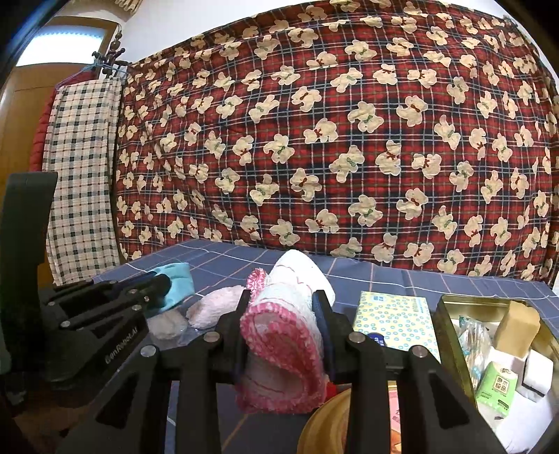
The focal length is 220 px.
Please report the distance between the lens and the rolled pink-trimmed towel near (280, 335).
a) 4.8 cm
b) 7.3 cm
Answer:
b
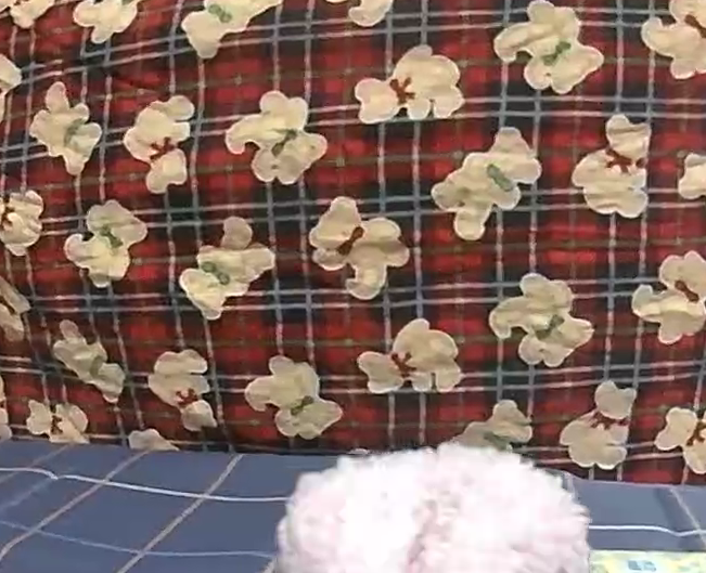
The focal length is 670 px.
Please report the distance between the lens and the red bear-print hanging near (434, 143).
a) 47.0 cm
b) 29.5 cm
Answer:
a
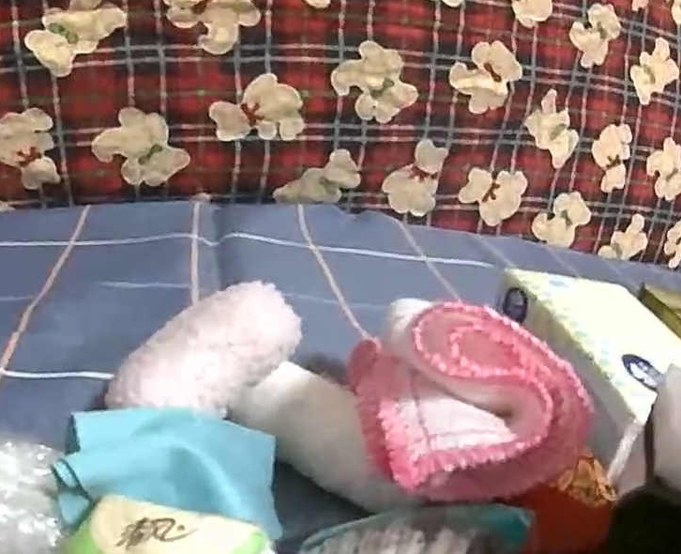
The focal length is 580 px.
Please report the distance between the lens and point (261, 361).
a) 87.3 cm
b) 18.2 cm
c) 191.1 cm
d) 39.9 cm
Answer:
b
